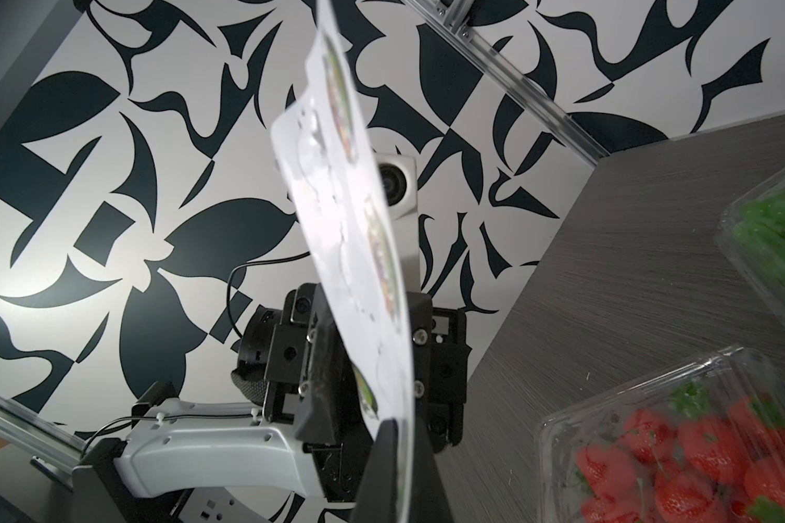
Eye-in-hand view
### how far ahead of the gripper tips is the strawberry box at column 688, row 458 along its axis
About 0.102 metres

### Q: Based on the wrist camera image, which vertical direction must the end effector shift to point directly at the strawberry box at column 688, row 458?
Down

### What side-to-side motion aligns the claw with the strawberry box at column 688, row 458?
Right: 0.210 metres

